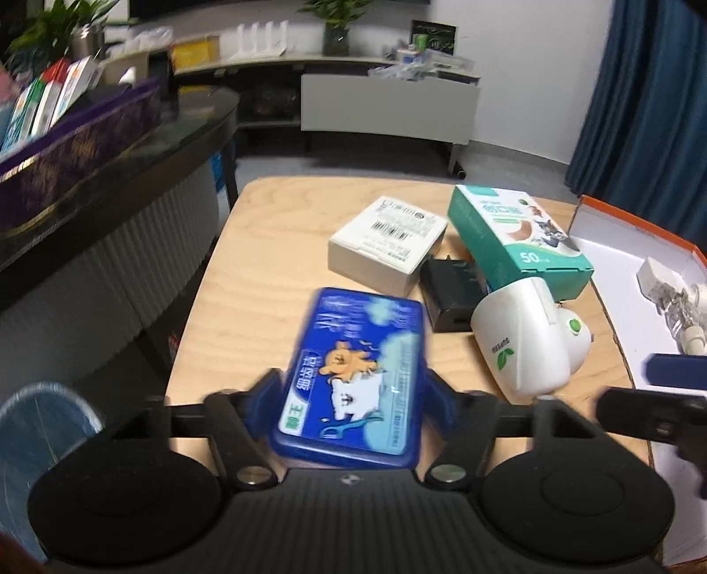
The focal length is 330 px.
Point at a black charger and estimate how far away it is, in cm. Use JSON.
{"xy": [450, 292], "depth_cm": 19.4}
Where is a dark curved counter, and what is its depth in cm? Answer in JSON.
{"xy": [110, 186], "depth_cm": 19.6}
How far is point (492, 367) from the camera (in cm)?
16.1
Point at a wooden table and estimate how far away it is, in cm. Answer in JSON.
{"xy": [265, 273], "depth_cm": 22.2}
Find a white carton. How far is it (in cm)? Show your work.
Position in the image: (389, 243)
Edges: (342, 227), (425, 260)
Apparent size = sqrt((425 - 342)^2 + (260 - 227)^2) = 89 px
Real size: about 6.1 cm
Distance = focal length * real size / apparent size = 330 * 6.1 / 89 = 22.6 cm
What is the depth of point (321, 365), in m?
0.14
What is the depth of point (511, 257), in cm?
17.4
